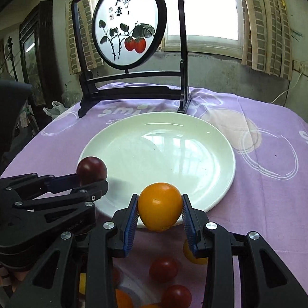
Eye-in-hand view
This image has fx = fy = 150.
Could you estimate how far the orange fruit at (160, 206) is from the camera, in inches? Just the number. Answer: 3.9
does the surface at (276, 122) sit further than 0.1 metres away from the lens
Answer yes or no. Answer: yes
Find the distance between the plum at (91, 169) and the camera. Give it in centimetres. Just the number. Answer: 15.5
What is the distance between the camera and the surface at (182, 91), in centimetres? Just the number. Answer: 34.5
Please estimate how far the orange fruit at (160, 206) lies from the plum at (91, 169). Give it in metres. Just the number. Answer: 0.097
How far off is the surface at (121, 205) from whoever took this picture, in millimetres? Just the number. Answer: 186
